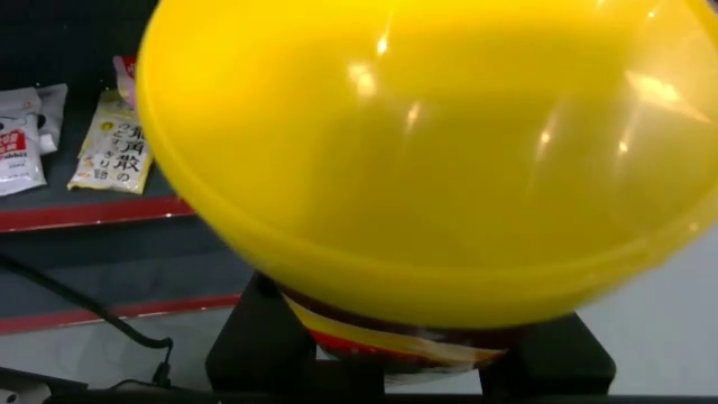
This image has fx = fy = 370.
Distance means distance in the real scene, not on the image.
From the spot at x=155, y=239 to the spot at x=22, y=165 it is four hundred twenty-two millimetres.
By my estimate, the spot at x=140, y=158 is six hundred ninety-one millimetres from the camera.
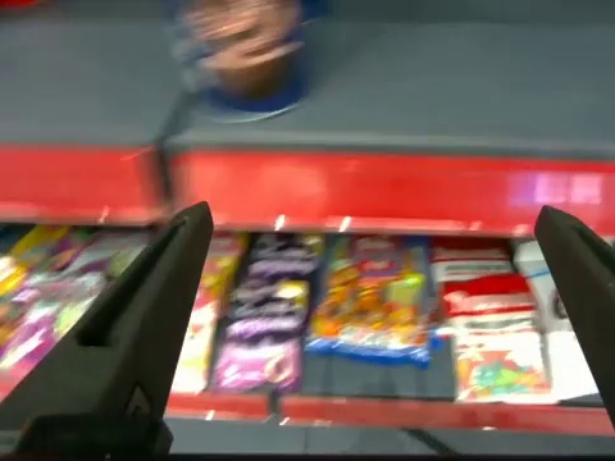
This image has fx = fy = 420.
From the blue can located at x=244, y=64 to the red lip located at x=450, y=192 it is one hundred twenty-two millimetres.
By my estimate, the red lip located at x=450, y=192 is two hundred nine millimetres from the camera.
